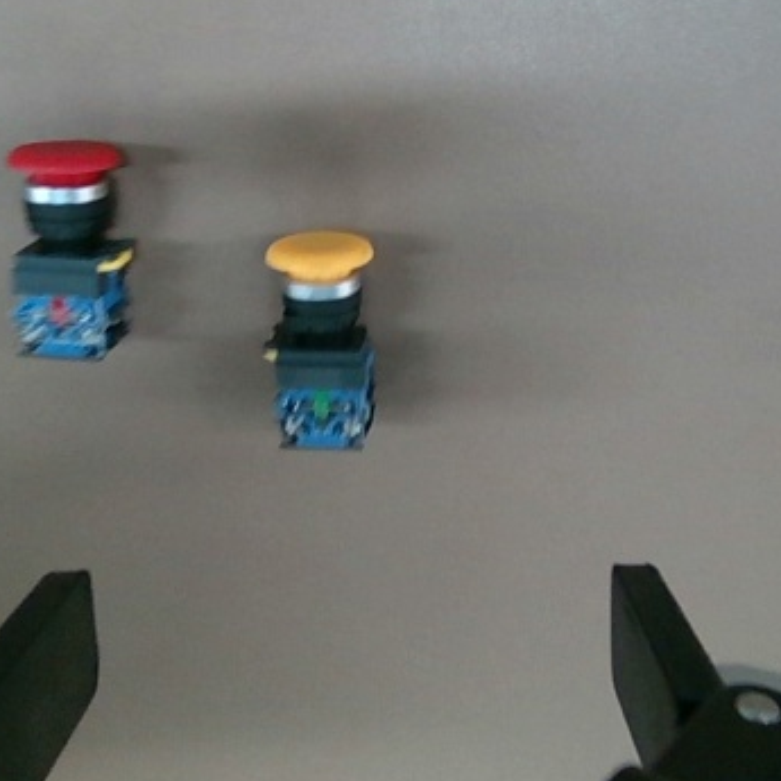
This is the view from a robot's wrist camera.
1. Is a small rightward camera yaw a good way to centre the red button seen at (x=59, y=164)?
no
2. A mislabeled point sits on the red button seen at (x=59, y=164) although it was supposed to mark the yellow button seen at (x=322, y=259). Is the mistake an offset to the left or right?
left
